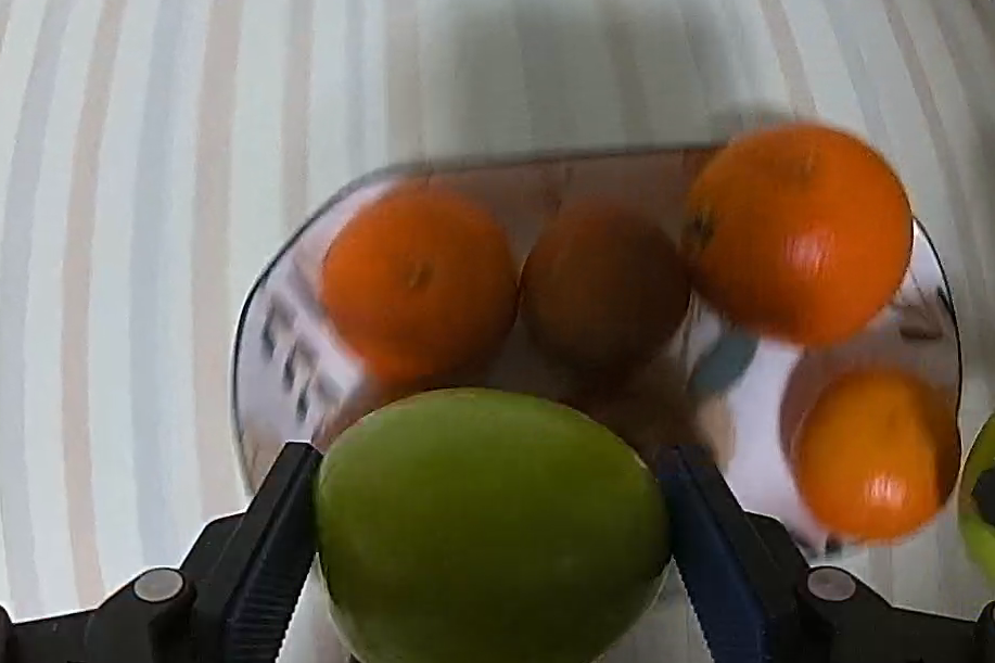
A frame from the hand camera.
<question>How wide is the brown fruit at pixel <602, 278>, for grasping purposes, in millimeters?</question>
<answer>Around 50mm across.</answer>
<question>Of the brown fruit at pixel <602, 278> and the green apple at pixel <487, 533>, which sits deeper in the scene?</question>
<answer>The brown fruit sits farther back.</answer>
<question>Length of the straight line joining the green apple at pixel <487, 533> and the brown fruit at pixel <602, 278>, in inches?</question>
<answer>approx 4.5in</answer>
